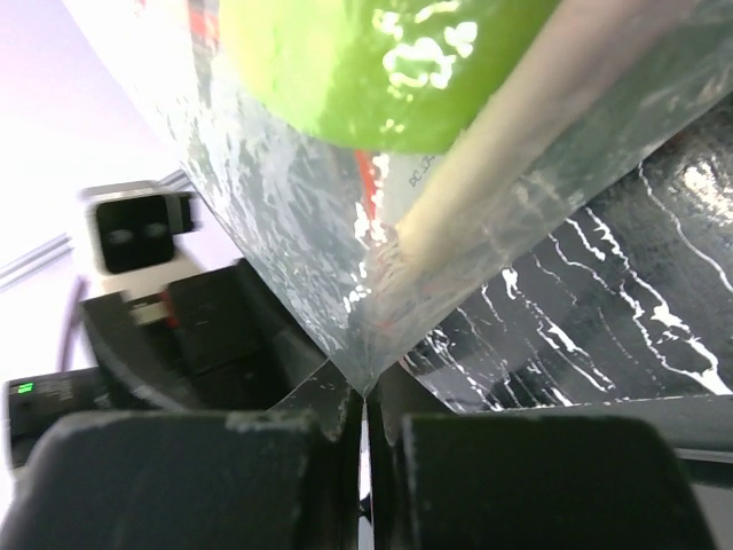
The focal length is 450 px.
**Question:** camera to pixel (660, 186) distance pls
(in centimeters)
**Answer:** 13.2 centimeters

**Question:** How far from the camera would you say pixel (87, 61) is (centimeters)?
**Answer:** 66.9 centimeters

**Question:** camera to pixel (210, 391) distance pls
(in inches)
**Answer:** 8.4 inches

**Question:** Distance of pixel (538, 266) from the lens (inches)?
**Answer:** 8.0 inches

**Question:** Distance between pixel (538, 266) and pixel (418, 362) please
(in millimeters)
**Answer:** 287 millimeters

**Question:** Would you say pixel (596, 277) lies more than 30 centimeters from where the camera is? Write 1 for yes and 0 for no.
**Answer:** 0

